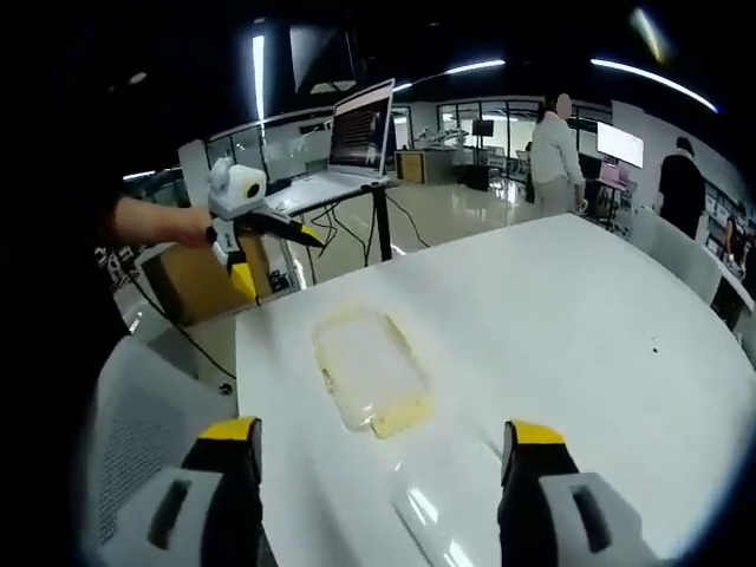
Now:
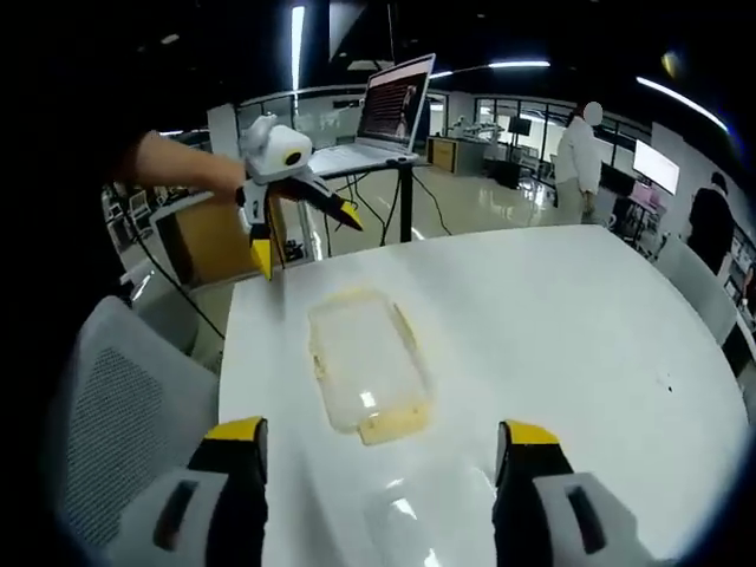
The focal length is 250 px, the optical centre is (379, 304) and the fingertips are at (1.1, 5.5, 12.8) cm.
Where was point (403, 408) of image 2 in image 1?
[407, 402]
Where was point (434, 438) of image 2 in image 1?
[438, 425]
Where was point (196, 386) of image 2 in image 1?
[216, 410]
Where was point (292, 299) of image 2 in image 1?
[291, 324]
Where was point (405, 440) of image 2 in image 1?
[413, 429]
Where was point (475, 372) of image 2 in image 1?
[467, 365]
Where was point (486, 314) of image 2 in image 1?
[471, 314]
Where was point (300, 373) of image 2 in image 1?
[313, 387]
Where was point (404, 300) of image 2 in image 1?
[394, 311]
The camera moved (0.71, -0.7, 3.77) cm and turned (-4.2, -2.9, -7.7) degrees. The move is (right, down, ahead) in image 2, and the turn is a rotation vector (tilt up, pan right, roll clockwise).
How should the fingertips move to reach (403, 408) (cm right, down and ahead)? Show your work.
Same point in image 1: (407, 402)
Lens distortion: small
Corrected for the turn = (407, 402) rotated by (4.2, 2.9, 7.7) degrees = (407, 386)
Parallax in y = 386 - 408 = -22 px
Pixels from centre = 386 - 304 = 82 px
Depth = (focal length · move down - pixels from centre · move ahead) / parallax = (250 · (-0.7) - 82 · 3.77) / (-22) = (-175 - 309.14) / (-22) = -484.14 / (-22) = 22.0 cm
Right of the camera ≈ 2.3 cm
Down from the camera ≈ 9.7 cm
Offset = (right, down, depth) - fingertips = (2.3, 9.7, 22.0) - (1.1, 5.5, 12.8) = (1.2, 4.2, 9.2) cm
Would the fingertips close on that exact spot? no
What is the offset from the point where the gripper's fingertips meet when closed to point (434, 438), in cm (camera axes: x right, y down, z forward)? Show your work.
Same point in image 1: (438, 425)
Lens distortion: too large to triangulate
Depth by eye ≈ 19.5 cm
Right of the camera ≈ 4.9 cm
Down from the camera ≈ 11.9 cm
Offset = (right, down, depth) - fingertips = (4.9, 11.9, 19.5) - (1.1, 5.5, 12.8) = (3.8, 6.4, 6.7) cm
Would the fingertips close on that exact spot? no
